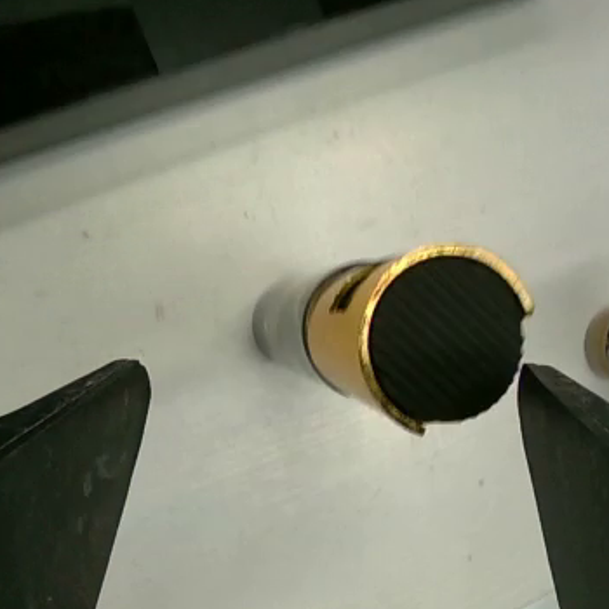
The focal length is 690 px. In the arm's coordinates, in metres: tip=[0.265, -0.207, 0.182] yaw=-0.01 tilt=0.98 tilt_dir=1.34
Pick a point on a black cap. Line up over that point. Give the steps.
Black cap: pixel (446, 324)
Going straight down, the gripper lands at: (229, 360)
Error right in the image ~ 0.024 m
Error up in the image ~ 0.011 m
Image right, in the arm's axes = (cos(yaw), sin(yaw)) = (cos(-0.01), sin(-0.01)) = (1.000, -0.010)
Image up, in the arm's axes = (-sin(yaw), cos(yaw)) = (0.010, 1.000)
Move = error right * image right + error up * image up = 0.024 * (1.000, -0.010) + 0.011 * (0.010, 1.000) = (0.024, 0.011) m
Target = tip + move = (0.265, -0.207) + (0.024, 0.011) = (0.289, -0.196) m
Distance to move = sqrt(0.024**2 + 0.011**2) = 0.026 m
Lined up before moving (within 0.02 m)? 0.026 >= 0.02, so no
